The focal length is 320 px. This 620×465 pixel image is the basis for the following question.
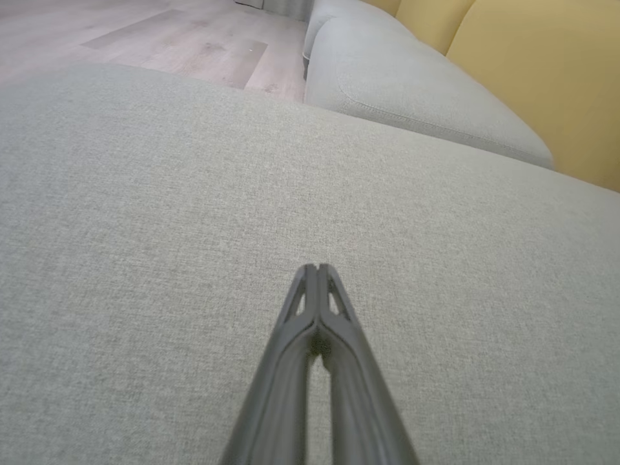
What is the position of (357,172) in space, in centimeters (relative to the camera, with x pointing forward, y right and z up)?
(29.7, 4.4, 5.6)

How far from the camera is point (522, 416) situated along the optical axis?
0.166 metres

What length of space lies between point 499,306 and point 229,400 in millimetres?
186

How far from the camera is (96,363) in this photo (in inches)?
5.47

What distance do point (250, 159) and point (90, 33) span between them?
1.848 meters

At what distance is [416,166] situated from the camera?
1.102 feet

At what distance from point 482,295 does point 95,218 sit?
260mm

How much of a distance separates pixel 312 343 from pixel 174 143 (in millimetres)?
246

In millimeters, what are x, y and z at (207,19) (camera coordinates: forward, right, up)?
(2331, -747, 1556)

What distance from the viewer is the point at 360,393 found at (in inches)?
2.37

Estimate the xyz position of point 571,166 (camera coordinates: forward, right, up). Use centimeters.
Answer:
(72.0, 61.8, 15.6)

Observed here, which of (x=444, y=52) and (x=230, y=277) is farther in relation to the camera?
(x=444, y=52)

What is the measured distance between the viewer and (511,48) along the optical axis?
103.4 centimetres

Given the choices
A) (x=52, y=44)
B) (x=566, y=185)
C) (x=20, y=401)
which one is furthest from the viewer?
(x=52, y=44)

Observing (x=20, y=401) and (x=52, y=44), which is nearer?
(x=20, y=401)

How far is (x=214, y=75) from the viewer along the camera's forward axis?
4.909 feet

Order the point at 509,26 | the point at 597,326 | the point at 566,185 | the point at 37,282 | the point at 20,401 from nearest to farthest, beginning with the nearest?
1. the point at 20,401
2. the point at 37,282
3. the point at 597,326
4. the point at 566,185
5. the point at 509,26

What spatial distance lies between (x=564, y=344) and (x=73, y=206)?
336 mm

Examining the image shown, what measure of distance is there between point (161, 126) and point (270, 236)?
163mm

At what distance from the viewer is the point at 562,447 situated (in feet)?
0.525

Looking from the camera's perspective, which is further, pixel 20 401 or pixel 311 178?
pixel 311 178

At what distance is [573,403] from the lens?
0.584ft

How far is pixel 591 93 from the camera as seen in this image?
710 mm
